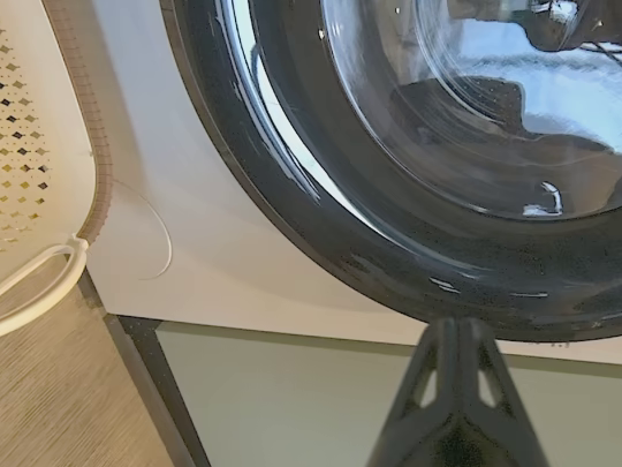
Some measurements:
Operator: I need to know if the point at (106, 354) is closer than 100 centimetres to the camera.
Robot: Yes.
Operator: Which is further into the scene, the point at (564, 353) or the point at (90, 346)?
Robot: point at (90, 346)
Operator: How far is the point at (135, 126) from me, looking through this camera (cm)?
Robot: 51.2
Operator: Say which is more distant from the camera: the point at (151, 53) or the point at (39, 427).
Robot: point at (39, 427)
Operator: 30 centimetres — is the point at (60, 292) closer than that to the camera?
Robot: No.
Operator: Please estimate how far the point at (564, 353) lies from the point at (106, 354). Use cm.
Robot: 50.9
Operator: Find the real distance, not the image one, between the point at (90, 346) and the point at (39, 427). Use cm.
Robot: 9.3
